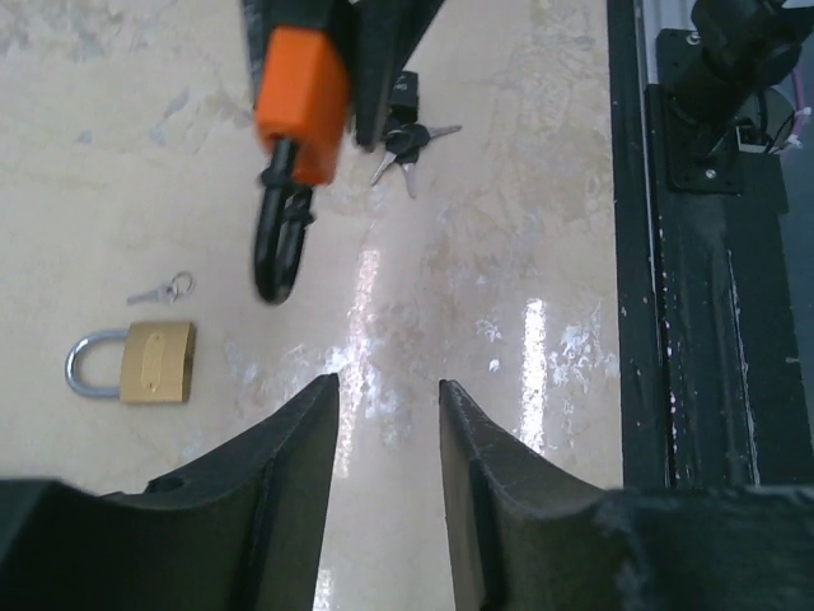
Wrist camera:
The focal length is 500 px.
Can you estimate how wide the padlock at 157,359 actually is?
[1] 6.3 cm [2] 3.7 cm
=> 1
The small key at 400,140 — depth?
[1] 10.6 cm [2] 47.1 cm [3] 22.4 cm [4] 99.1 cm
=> 2
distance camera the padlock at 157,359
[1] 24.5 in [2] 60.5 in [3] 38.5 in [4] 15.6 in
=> 4
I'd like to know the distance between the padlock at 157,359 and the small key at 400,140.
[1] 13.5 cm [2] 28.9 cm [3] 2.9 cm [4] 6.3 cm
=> 2
